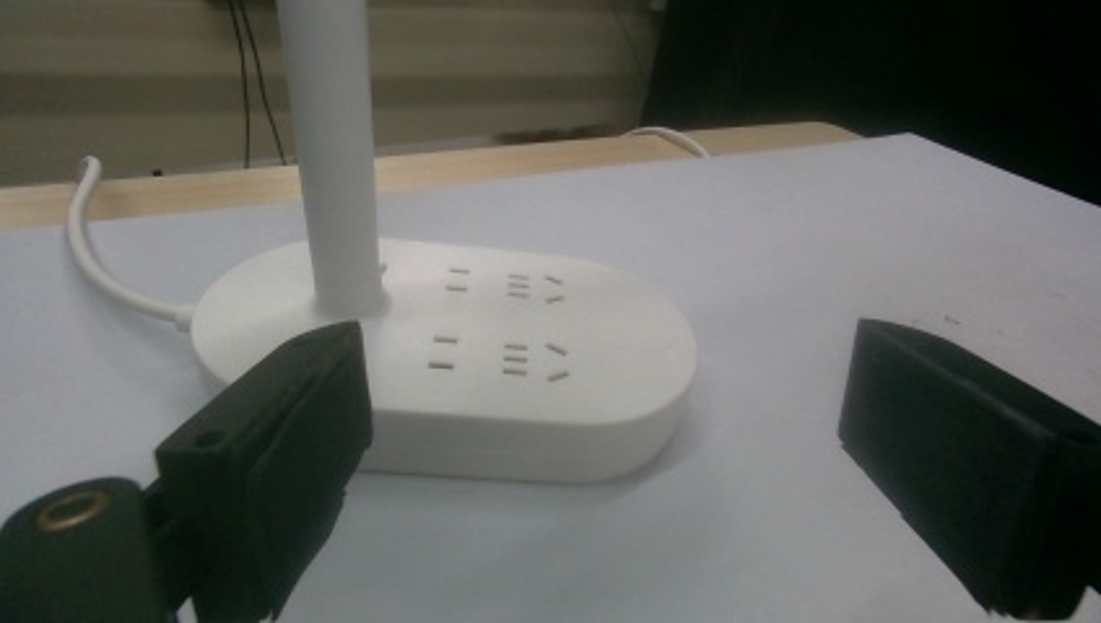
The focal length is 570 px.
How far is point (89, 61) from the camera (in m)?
1.039
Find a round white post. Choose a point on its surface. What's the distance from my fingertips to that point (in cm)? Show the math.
Where the fingertips would meet: at (598, 349), depth ≈ 11.4 cm
Round white post: at (323, 27), depth ≈ 14.3 cm
Forward = object depth - fingertip depth = 14.3 - 11.4 = 2.9 cm
Right of the fingertips ≈ -6.8 cm
Down from the fingertips ≈ -8.0 cm
Total distance = √(forward² + right² + down²) = √(2.9² + (-6.8)² + (-8.0)²) = 10.9 cm
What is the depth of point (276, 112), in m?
1.244
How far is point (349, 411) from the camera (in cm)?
8.3
